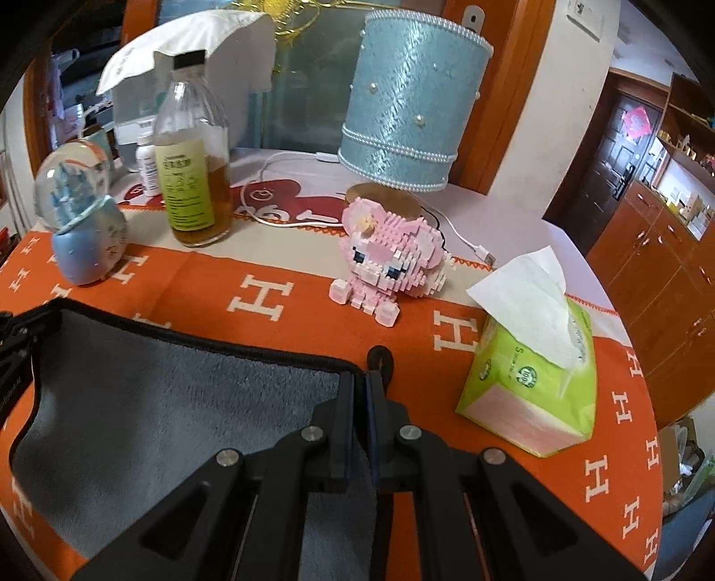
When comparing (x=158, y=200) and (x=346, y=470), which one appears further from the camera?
(x=158, y=200)

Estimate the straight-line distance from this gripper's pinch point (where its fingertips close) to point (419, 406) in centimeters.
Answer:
7.8

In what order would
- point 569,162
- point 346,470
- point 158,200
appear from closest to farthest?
point 346,470 → point 158,200 → point 569,162

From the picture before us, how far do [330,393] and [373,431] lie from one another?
90mm

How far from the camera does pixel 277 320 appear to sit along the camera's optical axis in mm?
211

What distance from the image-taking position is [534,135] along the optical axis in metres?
0.37

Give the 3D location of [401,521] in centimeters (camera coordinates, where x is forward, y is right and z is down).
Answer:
(13.0, 2.6, 13.2)

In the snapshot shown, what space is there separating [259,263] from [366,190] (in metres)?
0.18

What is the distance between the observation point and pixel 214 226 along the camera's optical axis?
0.783ft

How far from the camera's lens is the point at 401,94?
19.0cm

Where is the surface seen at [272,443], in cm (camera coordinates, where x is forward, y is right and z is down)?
(14.2, -5.1, 8.1)

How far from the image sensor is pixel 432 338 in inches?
8.87

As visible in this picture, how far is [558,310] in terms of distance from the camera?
175mm

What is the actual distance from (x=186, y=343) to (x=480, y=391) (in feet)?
0.68

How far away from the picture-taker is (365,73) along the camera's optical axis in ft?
0.64

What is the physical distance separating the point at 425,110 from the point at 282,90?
1.274ft

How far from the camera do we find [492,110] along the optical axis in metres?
0.36

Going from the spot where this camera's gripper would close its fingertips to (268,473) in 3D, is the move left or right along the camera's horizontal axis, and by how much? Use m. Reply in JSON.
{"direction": "left", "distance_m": 0.025}

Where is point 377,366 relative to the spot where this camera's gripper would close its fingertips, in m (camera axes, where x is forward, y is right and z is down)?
(0.066, 0.012, 0.006)

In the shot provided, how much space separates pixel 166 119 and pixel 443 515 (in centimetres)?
29.1

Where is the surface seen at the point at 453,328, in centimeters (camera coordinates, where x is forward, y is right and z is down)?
(23.7, 8.6, 1.9)

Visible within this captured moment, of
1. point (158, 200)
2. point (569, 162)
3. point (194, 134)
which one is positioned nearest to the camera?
point (194, 134)

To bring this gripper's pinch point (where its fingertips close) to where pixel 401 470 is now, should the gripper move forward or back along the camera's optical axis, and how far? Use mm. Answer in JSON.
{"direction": "back", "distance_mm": 62}

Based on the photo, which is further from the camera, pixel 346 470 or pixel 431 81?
pixel 431 81

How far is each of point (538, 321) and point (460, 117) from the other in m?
0.20

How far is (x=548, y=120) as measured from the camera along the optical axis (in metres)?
0.34
